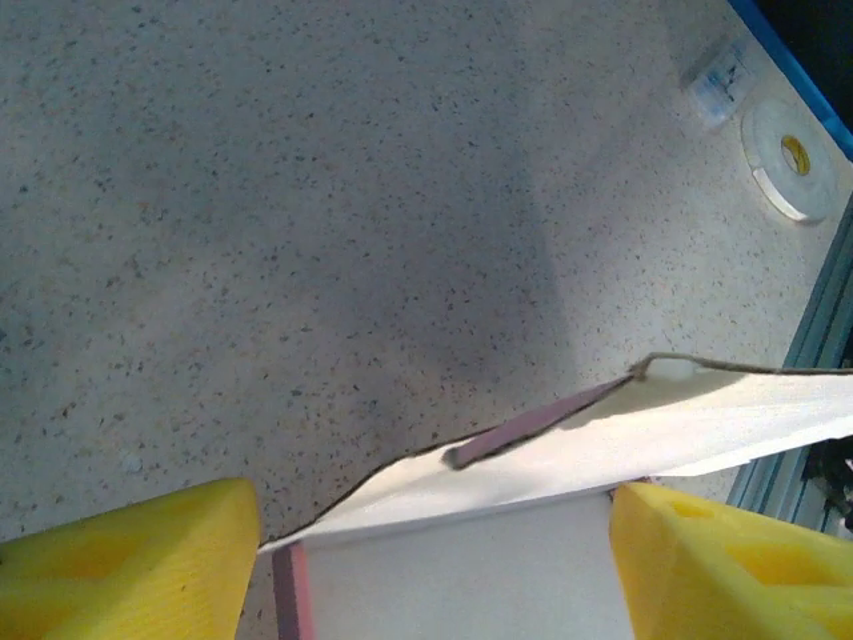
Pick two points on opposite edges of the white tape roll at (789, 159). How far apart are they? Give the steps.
Physical span ~ 12.2 cm
Edges: (764, 100), (816, 222)
Span in the image = sqrt((816 - 764)**2 + (222 - 100)**2) = 133 px
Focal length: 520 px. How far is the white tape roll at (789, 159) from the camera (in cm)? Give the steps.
Distance from the camera = focal length * physical span / span in the image = 520 * 12.2 / 133 = 47.7 cm
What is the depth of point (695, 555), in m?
0.065
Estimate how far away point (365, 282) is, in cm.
27.3
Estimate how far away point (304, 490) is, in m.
0.235
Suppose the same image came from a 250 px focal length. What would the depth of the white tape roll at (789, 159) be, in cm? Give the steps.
Distance from the camera = focal length * physical span / span in the image = 250 * 12.2 / 133 = 22.9 cm
